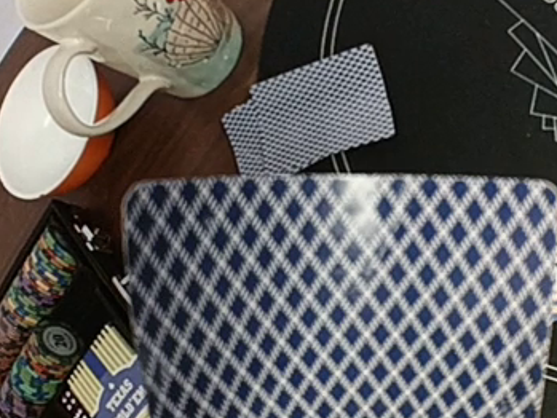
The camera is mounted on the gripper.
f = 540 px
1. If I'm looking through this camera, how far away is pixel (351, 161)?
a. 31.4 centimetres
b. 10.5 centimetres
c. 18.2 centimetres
a.
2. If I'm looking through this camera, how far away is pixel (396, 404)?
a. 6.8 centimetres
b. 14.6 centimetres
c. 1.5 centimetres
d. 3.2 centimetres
a.
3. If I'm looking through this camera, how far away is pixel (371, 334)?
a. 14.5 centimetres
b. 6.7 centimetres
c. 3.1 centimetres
b.
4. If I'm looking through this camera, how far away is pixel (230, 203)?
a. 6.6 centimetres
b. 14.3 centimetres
a.
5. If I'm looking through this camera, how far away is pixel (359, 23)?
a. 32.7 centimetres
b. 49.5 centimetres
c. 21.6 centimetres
a.
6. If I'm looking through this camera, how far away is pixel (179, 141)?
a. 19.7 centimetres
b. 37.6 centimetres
b.
